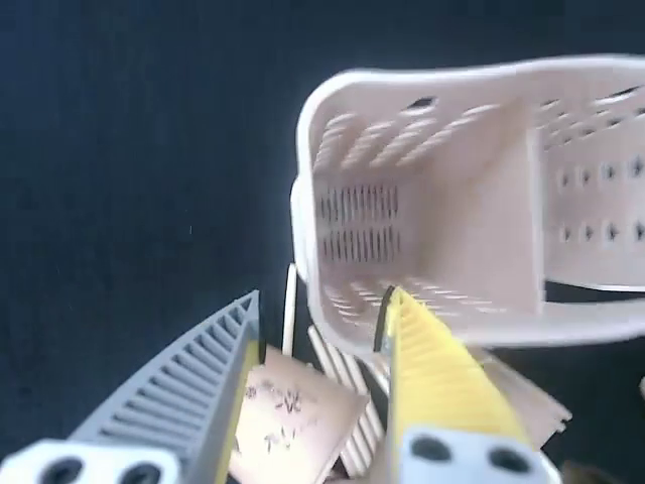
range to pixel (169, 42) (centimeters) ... 28.1
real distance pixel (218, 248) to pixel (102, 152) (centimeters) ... 9.1
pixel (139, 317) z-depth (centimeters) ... 27.0
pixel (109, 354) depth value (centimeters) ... 26.9
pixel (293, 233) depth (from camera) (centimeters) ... 27.5
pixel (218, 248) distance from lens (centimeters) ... 27.4
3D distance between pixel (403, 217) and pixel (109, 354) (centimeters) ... 19.2
